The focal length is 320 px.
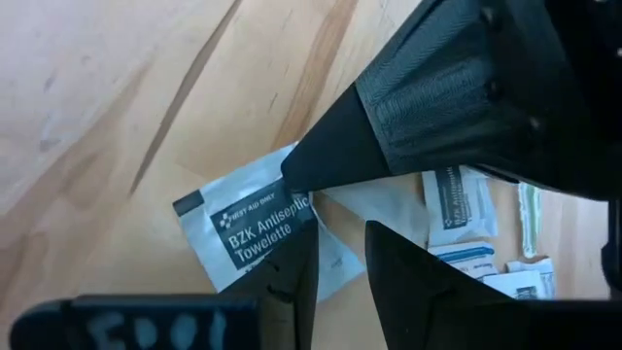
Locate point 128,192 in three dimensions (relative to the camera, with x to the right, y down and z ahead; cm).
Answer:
(-5.7, 0.4, 9.6)

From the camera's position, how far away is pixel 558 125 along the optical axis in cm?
6.2

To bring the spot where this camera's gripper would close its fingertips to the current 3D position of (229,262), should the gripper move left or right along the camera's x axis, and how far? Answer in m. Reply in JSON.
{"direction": "left", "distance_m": 0.039}

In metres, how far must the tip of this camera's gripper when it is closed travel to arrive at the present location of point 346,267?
0.03

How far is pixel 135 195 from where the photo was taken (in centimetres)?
9.7

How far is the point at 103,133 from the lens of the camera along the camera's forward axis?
0.09 m

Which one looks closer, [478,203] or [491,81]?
[491,81]

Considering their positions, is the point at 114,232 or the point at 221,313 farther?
the point at 114,232

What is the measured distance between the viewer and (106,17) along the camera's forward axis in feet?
0.32

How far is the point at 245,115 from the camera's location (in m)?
0.12

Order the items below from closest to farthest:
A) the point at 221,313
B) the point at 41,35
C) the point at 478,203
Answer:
the point at 221,313, the point at 41,35, the point at 478,203

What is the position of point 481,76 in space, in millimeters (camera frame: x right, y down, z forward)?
(37, -22, 68)

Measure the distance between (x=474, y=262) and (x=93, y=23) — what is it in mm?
209

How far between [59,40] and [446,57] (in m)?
0.11

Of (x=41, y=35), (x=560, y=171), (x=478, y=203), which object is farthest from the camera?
(x=478, y=203)

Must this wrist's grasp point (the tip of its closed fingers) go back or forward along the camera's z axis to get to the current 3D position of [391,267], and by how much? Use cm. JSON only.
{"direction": "back", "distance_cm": 3.0}

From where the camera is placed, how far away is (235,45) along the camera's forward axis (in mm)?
121

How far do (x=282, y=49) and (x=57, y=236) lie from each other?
102 mm

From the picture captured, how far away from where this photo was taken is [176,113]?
0.11m

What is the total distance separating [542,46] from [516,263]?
193mm

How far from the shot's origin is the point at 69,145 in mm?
89

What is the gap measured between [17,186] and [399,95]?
10.4cm

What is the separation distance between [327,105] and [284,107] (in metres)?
0.02

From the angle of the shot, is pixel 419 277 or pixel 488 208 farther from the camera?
pixel 488 208

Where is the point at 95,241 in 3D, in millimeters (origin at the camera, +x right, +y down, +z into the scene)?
(-63, 18, 90)

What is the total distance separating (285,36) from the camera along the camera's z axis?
13.4 centimetres

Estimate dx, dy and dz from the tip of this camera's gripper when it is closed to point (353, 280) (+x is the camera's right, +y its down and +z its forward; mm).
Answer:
(7, 26, 27)
